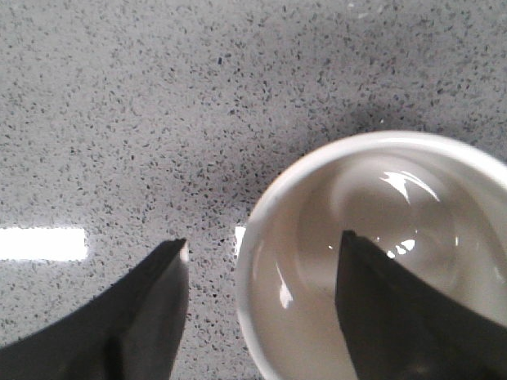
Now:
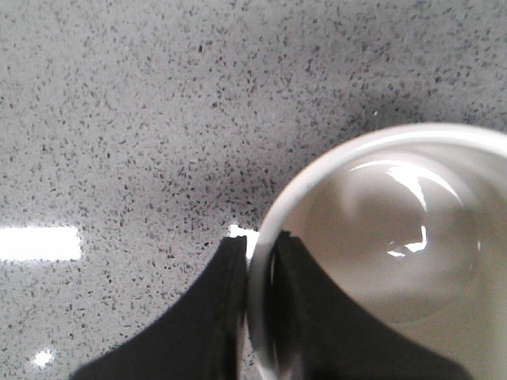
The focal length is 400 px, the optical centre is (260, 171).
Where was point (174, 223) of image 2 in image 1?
[193, 221]
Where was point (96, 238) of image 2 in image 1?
[119, 233]
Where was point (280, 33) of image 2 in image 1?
[293, 48]
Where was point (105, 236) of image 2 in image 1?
[128, 232]
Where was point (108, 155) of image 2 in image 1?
[132, 157]
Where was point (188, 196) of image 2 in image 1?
[206, 196]
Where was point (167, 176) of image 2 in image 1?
[186, 177]
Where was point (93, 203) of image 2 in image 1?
[117, 202]
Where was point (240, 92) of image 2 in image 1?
[256, 101]
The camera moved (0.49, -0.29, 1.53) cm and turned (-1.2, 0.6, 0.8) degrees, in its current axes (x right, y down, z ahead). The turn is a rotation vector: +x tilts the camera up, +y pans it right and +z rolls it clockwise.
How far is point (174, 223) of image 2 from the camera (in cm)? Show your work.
Match in image 1: (193, 221)
Lens distortion: small
With the camera's turn undone = (193, 221) rotated by (1.2, -0.6, -0.8) degrees = (189, 214)
Disparity in x = 189 − 174 = 15 px
Pixels from centre = 189 − 260 = -71 px
Depth = (focal length × move right − pixels from centre × move ahead) ÷ disparity = (400 × 0.49 − (-71) × 1.53) ÷ 15 = (196 − (-108.63)) ÷ 15 = 304.63 ÷ 15 = 20.3 cm
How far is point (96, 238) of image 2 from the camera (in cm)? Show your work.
Match in image 1: (119, 233)
Lens distortion: small
With the camera's turn undone = (119, 233) rotated by (1.2, -0.6, -0.8) degrees = (116, 227)
Disparity in x = 116 − 96 = 20 px
Pixels from centre = 116 − 260 = -144 px
Depth = (focal length × move right − pixels from centre × move ahead) ÷ disparity = (400 × 0.49 − (-144) × 1.53) ÷ 20 = (196 − (-220.32)) ÷ 20 = 416.32 ÷ 20 = 20.8 cm
